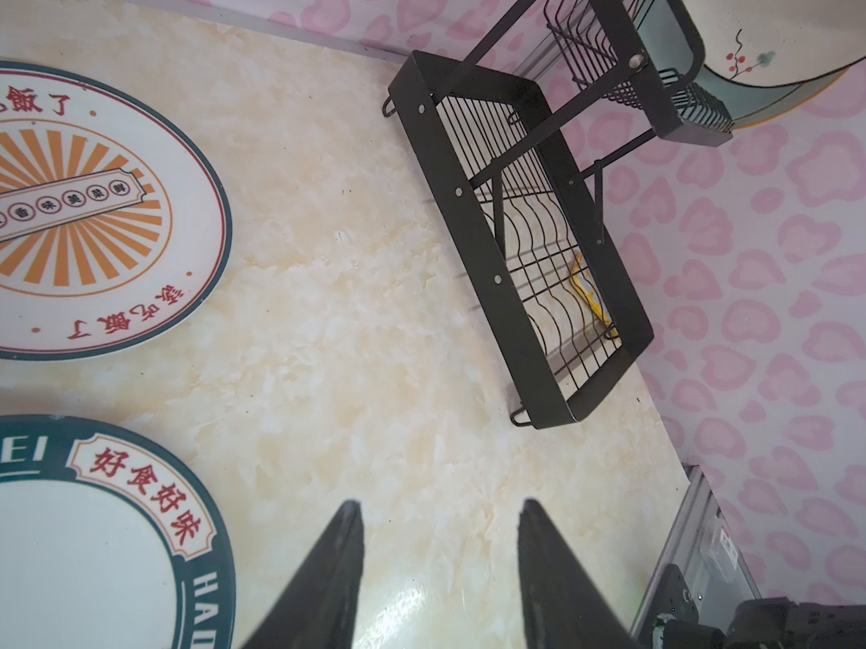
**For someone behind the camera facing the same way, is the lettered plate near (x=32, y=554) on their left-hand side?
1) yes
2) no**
1

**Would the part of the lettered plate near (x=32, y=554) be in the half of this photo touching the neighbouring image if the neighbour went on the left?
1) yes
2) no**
1

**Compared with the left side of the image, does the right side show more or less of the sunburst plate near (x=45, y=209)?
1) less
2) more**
1

